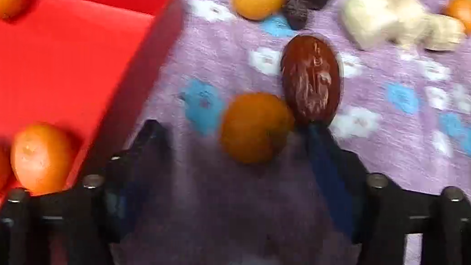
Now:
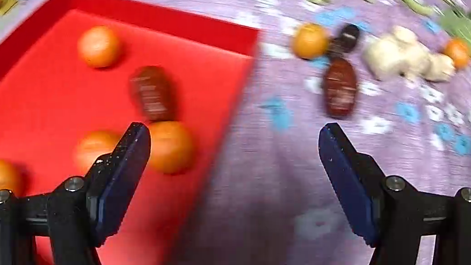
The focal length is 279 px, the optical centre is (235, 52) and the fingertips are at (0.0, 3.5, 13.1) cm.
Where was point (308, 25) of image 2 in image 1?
out of view
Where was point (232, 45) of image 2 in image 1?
[137, 4]
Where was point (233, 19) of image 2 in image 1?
out of view
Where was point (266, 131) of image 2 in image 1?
[183, 136]
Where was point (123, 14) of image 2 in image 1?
out of view
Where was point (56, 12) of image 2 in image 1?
out of view
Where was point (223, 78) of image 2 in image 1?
[116, 49]
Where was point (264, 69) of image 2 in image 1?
[191, 37]
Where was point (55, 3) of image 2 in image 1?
out of view
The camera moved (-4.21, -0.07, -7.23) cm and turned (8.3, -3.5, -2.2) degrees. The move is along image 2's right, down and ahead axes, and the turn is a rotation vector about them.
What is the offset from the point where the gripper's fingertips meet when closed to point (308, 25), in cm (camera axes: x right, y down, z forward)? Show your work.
Same point in image 1: out of view, so can't triangulate
Depth by eye ≈ 24.2 cm
Right of the camera ≈ 6.5 cm
Down from the camera ≈ -2.4 cm
Offset = (right, down, depth) − fingertips = (6.5, -2.4, 24.2) − (0.0, 3.5, 13.1) = (6.5, -5.9, 11.1) cm
Between the fingers? no
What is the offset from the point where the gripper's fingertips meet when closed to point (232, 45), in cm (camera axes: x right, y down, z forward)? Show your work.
Same point in image 1: (137, 4)
Lens distortion: small
Corrected for the turn = (137, 4) rotated by (-8.3, 3.5, 2.2) degrees = (158, 42)
Shift in x = 158 − 232 = -74 px
Pixels from centre = 158 − 235 = -77 px
Depth = (focal length × move right − pixels from centre × move ahead) / shift = (279 × (-4.21) − (-77) × (-7.23)) / (-74) = (-1174.59 − 556.71) / (-74) = -1731.3 / (-74) = 23.4 cm
Right of the camera = (x − centre x) × depth / focal length = (232 − 235) × 23.4 / 279 = -0.3 cm
Down from the camera = (y − centre y) × depth / focal length = (45 − 52) × 23.4 / 279 = -0.6 cm
Offset = (right, down, depth) − fingertips = (-0.3, -0.6, 23.4) − (0.0, 3.5, 13.1) = (-0.3, -4.1, 10.3) cm
Between the fingers? no
